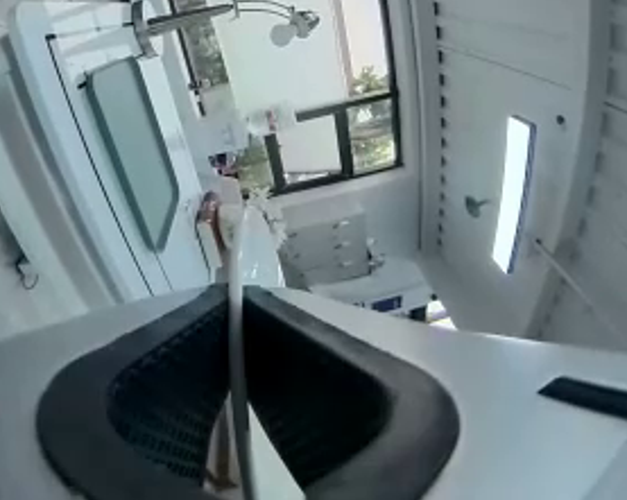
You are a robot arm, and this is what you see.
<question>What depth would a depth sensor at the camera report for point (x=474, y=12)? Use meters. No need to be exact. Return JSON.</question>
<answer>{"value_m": 2.3}</answer>
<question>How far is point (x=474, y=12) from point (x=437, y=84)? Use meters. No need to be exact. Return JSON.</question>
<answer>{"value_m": 1.0}</answer>
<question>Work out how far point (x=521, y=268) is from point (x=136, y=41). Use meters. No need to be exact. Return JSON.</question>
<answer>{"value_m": 3.3}</answer>
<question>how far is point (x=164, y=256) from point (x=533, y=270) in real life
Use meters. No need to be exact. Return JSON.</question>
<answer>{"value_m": 3.0}</answer>
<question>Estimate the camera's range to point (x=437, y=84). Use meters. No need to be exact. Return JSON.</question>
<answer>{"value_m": 3.2}</answer>
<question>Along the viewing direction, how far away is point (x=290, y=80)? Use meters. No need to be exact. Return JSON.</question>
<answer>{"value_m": 3.3}</answer>
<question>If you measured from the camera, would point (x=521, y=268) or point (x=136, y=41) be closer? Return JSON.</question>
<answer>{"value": "point (x=136, y=41)"}</answer>
